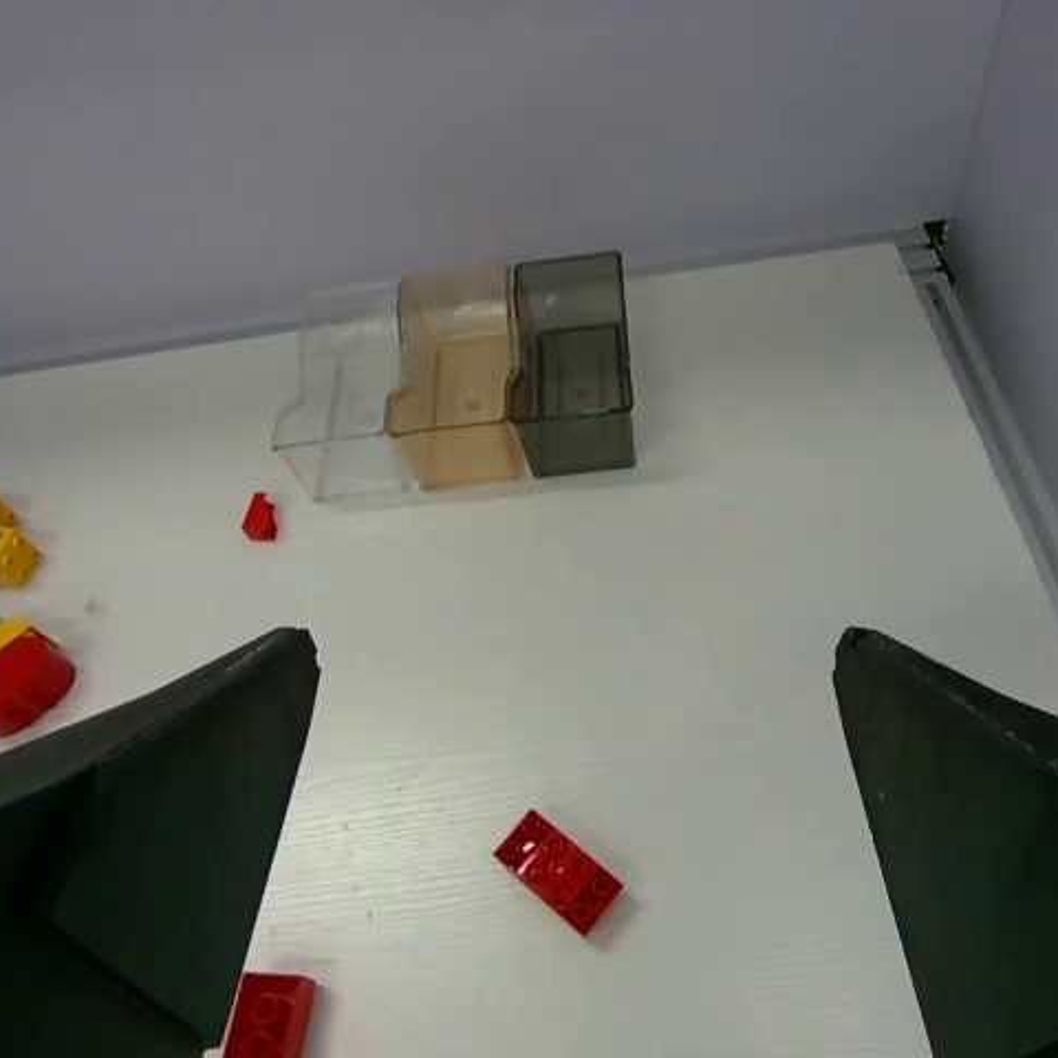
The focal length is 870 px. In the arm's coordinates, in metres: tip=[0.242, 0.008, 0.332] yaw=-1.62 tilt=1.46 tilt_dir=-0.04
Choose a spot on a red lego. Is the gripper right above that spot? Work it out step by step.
Red lego: at (549, 865)
Going straight down, the gripper lands at: (669, 958)
Error right in the image: about -0.056 m
Error up in the image: about 0.042 m
Image right, in the arm's axes = (cos(yaw), sin(yaw)) = (cos(-1.62), sin(-1.62)) = (-0.049, -0.999)
Image up, in the arm's axes = (-sin(yaw), cos(yaw)) = (0.999, -0.049)
Move = error right * image right + error up * image up = -0.056 * (-0.049, -0.999) + 0.042 * (0.999, -0.049) = (0.045, 0.054) m
New position = tip + move = (0.242, 0.008) + (0.045, 0.054) = (0.287, 0.062) m
Distance to move = sqrt(0.045^2 + 0.054^2) = 0.070 m
Lined up (within 0.02 m)? 0.070 >= 0.02, so no
